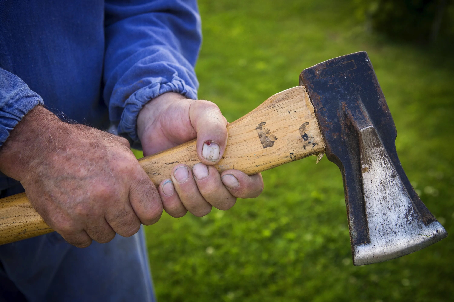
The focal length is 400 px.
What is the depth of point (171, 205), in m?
0.40
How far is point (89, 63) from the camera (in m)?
0.43
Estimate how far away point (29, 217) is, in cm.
37.8
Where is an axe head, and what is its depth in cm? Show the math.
Pixel: (368, 160)
Opposite edges: (332, 59), (401, 254)
Span in the image = √((401 − 332)² + (254 − 59)²) = 207 px
Physical span ≈ 20.0 cm
Distance from the camera = focal length × physical span ÷ span in the image = 400 × 20.0 ÷ 207 = 38.6 cm
